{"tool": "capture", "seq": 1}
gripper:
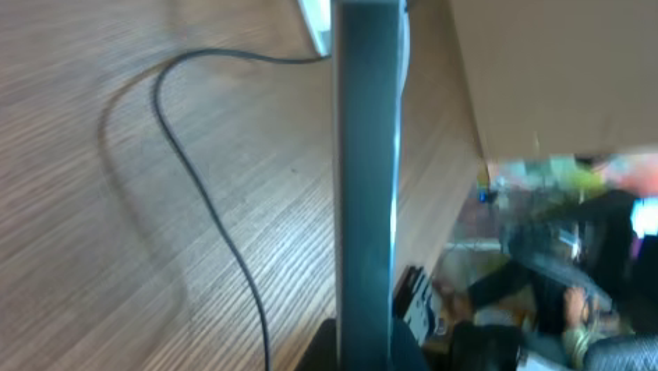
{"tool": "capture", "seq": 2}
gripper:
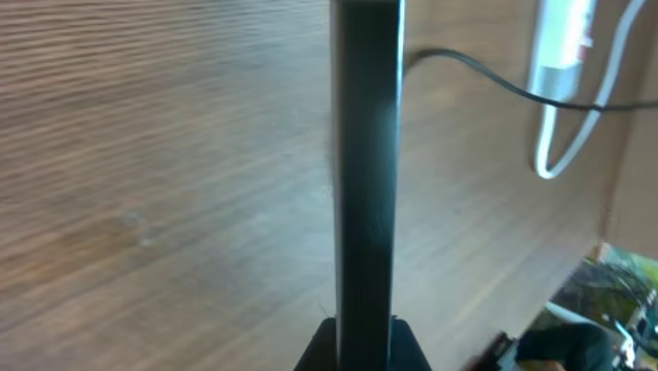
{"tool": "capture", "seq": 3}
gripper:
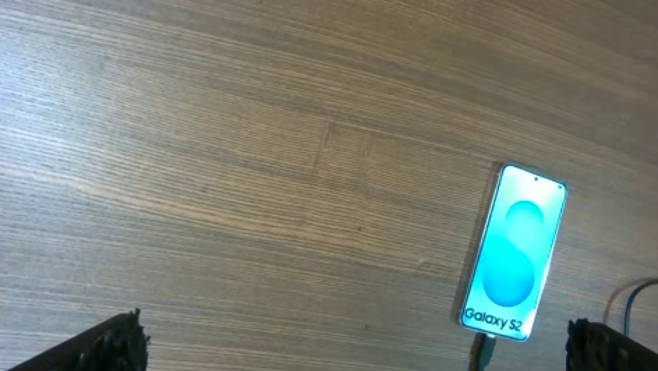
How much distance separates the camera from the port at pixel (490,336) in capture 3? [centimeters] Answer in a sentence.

The range from the camera to the port at pixel (490,336) in capture 3 is 38.3 cm.

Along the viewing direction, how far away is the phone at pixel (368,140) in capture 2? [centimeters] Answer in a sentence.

Measured from the camera, the phone at pixel (368,140) in capture 2 is 6.0 cm away.

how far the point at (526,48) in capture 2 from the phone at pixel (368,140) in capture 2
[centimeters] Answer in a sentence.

Between the point at (526,48) in capture 2 and the phone at pixel (368,140) in capture 2, the distance is 35.0 cm.

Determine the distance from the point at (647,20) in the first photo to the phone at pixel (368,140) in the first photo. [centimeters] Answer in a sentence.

The point at (647,20) in the first photo and the phone at pixel (368,140) in the first photo sit about 77.0 cm from each other.

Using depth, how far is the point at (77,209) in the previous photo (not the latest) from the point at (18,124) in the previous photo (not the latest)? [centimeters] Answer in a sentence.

A string stretched from the point at (77,209) in the previous photo (not the latest) to the point at (18,124) in the previous photo (not the latest) would measure 3.4 cm.

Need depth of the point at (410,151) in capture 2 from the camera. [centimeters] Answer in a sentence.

The depth of the point at (410,151) in capture 2 is 28.9 cm.

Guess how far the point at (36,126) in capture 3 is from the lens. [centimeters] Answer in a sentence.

The estimated depth of the point at (36,126) in capture 3 from the camera is 32.4 cm.

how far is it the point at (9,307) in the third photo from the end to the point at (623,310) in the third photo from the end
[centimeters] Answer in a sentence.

The actual distance between the point at (9,307) in the third photo from the end and the point at (623,310) in the third photo from the end is close to 32.7 cm.

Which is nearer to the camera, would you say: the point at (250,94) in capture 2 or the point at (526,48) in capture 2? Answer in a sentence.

Out of the point at (250,94) in capture 2 and the point at (526,48) in capture 2, closest to the camera is the point at (250,94) in capture 2.

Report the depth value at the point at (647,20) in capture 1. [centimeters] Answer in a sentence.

The point at (647,20) in capture 1 appears at a camera distance of 62.8 cm.

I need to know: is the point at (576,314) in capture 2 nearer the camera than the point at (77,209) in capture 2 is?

Nope.

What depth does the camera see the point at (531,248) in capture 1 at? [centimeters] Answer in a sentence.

Seen from the camera, the point at (531,248) in capture 1 lies at a depth of 24.4 cm.

